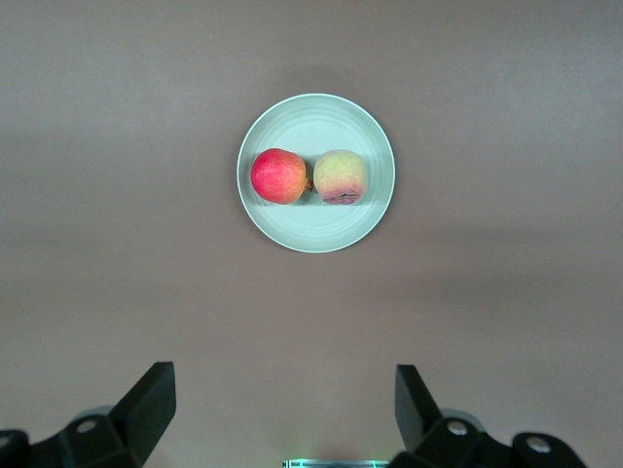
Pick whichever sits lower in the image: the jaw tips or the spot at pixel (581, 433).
The spot at pixel (581, 433).
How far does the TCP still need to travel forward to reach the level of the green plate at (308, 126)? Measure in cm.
40.4 cm.
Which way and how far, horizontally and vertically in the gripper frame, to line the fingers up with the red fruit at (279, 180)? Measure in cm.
3.0 cm left, 9.2 cm up.
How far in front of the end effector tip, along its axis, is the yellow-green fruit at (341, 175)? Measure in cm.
32.8 cm.
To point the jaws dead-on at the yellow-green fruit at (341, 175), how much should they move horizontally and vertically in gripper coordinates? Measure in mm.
48 mm right, 99 mm up.
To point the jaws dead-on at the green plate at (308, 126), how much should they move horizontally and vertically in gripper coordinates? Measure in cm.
0.6 cm right, 17.2 cm up.
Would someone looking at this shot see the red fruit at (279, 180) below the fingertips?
No.
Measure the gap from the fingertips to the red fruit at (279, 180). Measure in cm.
35.4 cm.
